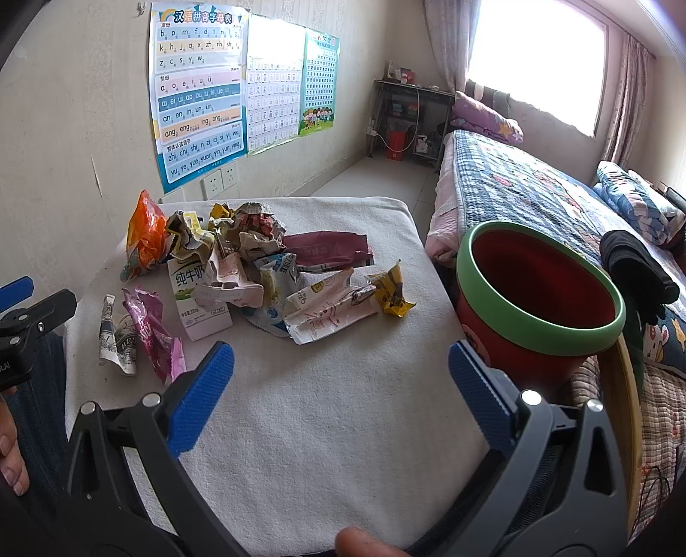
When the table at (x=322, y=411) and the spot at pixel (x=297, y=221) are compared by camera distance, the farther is the spot at pixel (x=297, y=221).
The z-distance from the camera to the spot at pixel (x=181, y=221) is 24.9 centimeters.
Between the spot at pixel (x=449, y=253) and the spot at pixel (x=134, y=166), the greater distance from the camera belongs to the spot at pixel (x=134, y=166).
